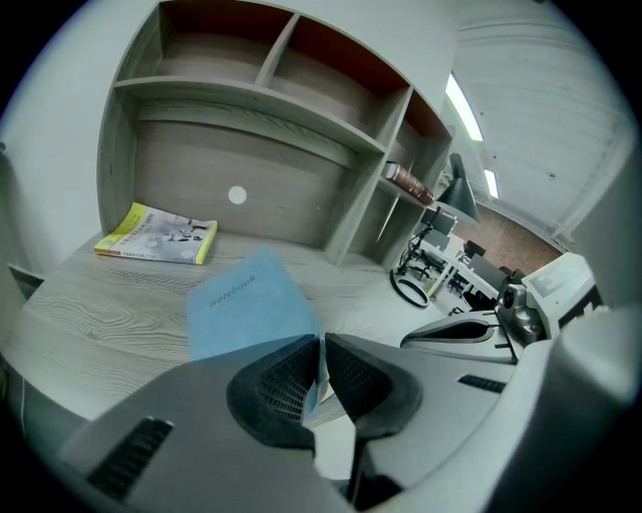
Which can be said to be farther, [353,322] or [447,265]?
[447,265]

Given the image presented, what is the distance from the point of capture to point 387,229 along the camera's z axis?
60.2 cm

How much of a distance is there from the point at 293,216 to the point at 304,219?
0.126 feet

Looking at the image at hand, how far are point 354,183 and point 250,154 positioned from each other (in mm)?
301

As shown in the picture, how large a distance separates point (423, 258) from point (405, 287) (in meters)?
2.785

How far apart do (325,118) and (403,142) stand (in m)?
0.382

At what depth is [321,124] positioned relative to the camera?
0.896ft

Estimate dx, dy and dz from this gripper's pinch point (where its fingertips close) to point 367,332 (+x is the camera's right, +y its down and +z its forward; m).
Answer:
(0.079, 0.089, 0.155)

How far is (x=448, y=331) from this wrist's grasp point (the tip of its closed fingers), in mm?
135

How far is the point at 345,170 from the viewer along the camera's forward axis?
1.436 ft

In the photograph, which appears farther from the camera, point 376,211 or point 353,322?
point 376,211

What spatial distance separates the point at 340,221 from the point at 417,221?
0.291m

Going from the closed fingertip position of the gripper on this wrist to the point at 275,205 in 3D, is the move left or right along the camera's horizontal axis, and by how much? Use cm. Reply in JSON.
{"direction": "left", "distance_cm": 14.8}

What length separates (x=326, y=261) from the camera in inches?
18.56

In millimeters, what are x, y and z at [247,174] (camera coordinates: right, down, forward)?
(-203, -225, 356)

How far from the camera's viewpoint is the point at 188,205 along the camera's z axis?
1.082 feet

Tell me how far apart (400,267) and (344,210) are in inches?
13.17

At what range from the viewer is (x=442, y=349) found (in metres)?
0.099

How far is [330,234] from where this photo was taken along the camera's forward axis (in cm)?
50.4

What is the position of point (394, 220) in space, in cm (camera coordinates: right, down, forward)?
(29.6, -14.9, 57.3)

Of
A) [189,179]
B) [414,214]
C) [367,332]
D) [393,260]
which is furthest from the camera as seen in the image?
[393,260]

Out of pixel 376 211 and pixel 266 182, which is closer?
pixel 266 182

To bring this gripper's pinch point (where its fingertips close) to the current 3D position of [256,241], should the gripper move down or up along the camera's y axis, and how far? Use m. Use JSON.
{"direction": "up", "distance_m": 0.099}

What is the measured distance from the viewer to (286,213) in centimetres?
45.6

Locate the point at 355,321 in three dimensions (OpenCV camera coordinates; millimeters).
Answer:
(66, 126, 282)

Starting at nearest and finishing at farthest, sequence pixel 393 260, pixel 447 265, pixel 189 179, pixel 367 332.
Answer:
1. pixel 367 332
2. pixel 189 179
3. pixel 393 260
4. pixel 447 265

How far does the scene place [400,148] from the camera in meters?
0.447
